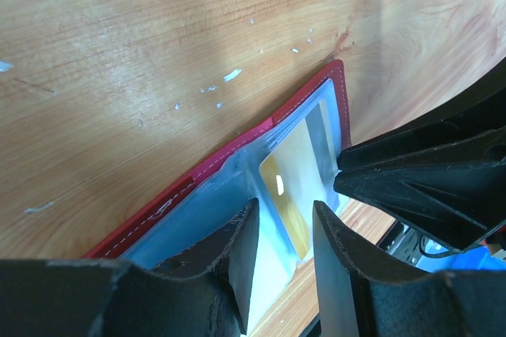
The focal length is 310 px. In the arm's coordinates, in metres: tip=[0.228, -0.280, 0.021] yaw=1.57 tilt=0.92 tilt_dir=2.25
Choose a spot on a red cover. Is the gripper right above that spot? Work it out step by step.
Red cover: pixel (119, 240)
Where the gripper would land: (272, 200)
Gap right in the picture ≈ -0.071 m
Gap up in the picture ≈ 0.007 m (as if seen from straight overhead; perspective puts the point's pixel below the landing spot)
Picture right, in the arm's axes = (cos(yaw), sin(yaw)) = (cos(1.57), sin(1.57)) = (0.001, 1.000)
Picture up, in the arm's axes = (-sin(yaw), cos(yaw)) = (-1.000, 0.001)
Move = gap right * picture right + gap up * picture up = -0.071 * (0.001, 1.000) + 0.007 * (-1.000, 0.001) = (-0.007, -0.071) m
New position = tip + move = (0.228, -0.280) + (-0.007, -0.071) = (0.221, -0.351) m
Length of the move = sqrt((-0.007)^2 + (-0.071)^2) = 0.071 m
Lined up (within 0.02 m)? 0.071 >= 0.02, so no
